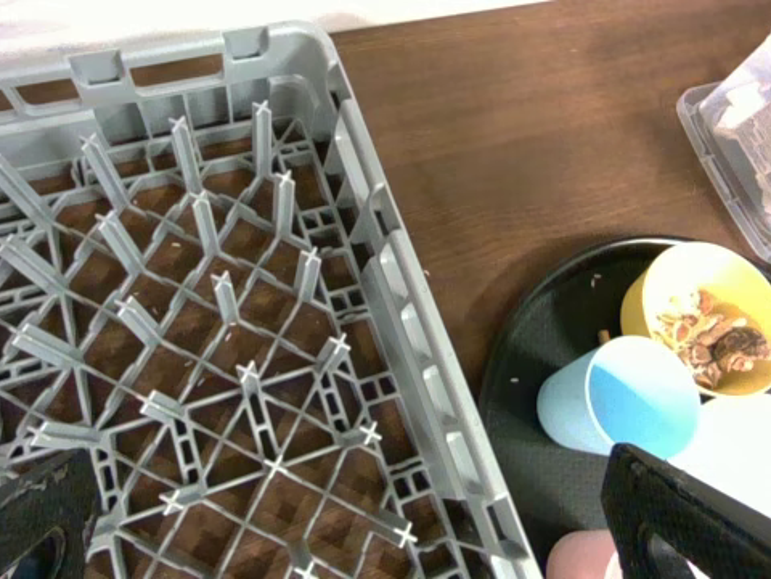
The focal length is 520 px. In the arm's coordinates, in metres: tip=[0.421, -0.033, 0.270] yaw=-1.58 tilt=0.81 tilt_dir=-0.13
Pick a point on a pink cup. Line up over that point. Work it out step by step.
Pink cup: pixel (583, 555)
Going straight down, the gripper lands at: (298, 478)
Gap right in the image ≈ 0.187 m
Gap up in the image ≈ -0.045 m
Image right, in the arm's axes = (cos(yaw), sin(yaw)) = (cos(-1.58), sin(-1.58)) = (-0.009, -1.000)
Image up, in the arm's axes = (-sin(yaw), cos(yaw)) = (1.000, -0.009)
Move = gap right × image right + gap up × image up = 0.187 × (-0.009, -1.000) + (-0.045) × (1.000, -0.009) = (-0.047, -0.187) m
Goal = tip + move = (0.421, -0.033) + (-0.047, -0.187) = (0.374, -0.220) m
Length of the move = √((-0.047)² + (-0.187)²) = 0.193 m
Lined up already (within 0.02 m)? 0.193 ≥ 0.02, so no
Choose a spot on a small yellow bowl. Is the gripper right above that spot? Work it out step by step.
Small yellow bowl: pixel (697, 266)
Going straight down, the gripper lands at: (298, 478)
Gap right in the image ≈ 0.309 m
Gap up in the image ≈ 0.162 m
Image right, in the arm's axes = (cos(yaw), sin(yaw)) = (cos(-1.58), sin(-1.58)) = (-0.009, -1.000)
Image up, in the arm's axes = (-sin(yaw), cos(yaw)) = (1.000, -0.009)
Move = gap right × image right + gap up × image up = 0.309 × (-0.009, -1.000) + 0.162 × (1.000, -0.009) = (0.159, -0.310) m
Goal = tip + move = (0.421, -0.033) + (0.159, -0.310) = (0.580, -0.343) m
Length of the move = √(0.159² + (-0.310)²) = 0.348 m
Lined up (within 0.02 m)? 0.348 ≥ 0.02, so no
